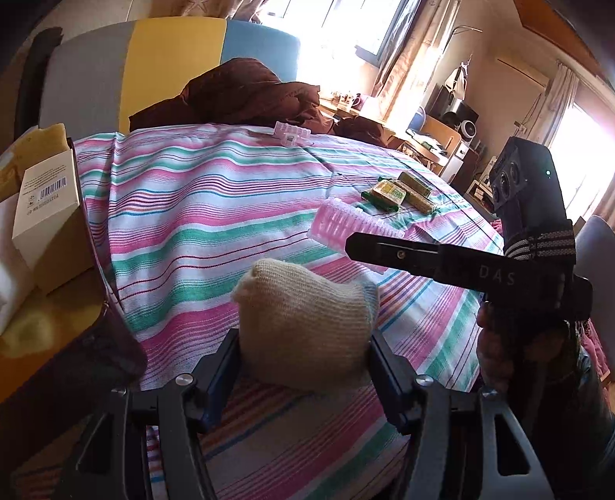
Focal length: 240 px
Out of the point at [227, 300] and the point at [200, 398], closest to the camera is the point at [200, 398].
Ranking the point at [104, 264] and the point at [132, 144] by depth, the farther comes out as the point at [132, 144].
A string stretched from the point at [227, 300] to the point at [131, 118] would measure sixty-four centimetres.
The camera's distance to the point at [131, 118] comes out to forty-four centimetres.
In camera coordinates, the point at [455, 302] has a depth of twenty-two centimetres.
